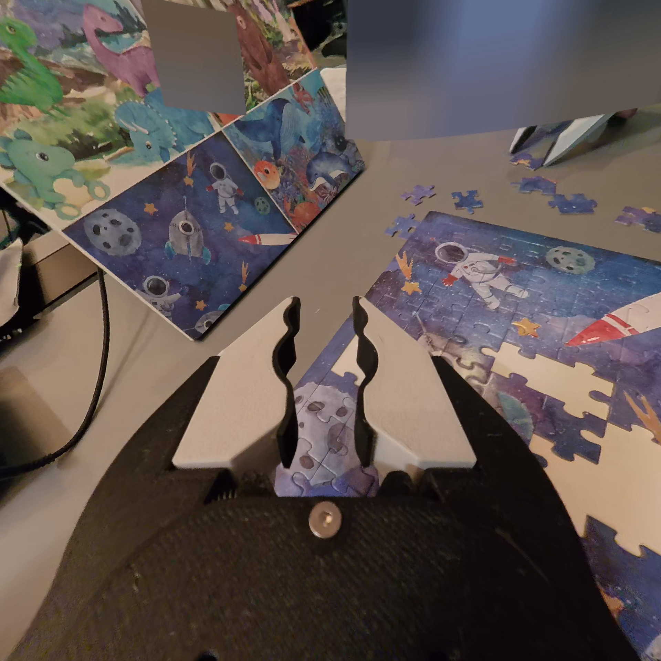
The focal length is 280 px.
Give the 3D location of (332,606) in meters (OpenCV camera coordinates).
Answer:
(0.000, 0.040, 0.041)

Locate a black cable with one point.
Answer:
[105,357]

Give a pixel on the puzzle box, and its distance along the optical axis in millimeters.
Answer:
(171, 229), 218 millimeters

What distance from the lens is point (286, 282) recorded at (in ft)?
0.859

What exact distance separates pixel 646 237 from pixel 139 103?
409 mm

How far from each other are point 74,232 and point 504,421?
25.6 centimetres

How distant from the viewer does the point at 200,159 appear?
0.759 ft

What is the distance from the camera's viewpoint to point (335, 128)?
0.322 metres

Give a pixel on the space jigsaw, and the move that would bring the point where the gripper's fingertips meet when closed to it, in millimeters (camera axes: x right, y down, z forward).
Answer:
(536, 286), offset (162, -20, 65)

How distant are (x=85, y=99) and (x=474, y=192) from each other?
33.5cm

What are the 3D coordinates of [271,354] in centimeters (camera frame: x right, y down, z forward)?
(-2.1, 0.8, 9.6)

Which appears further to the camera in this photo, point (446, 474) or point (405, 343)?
point (405, 343)

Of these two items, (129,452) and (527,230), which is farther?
(527,230)

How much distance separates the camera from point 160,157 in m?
0.212

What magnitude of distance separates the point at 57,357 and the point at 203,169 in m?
0.212

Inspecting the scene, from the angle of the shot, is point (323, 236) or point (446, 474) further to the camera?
point (323, 236)

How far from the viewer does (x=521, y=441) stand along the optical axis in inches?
2.70

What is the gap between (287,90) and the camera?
0.281 metres

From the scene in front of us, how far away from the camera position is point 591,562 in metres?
0.127

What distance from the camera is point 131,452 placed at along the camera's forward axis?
0.214 ft
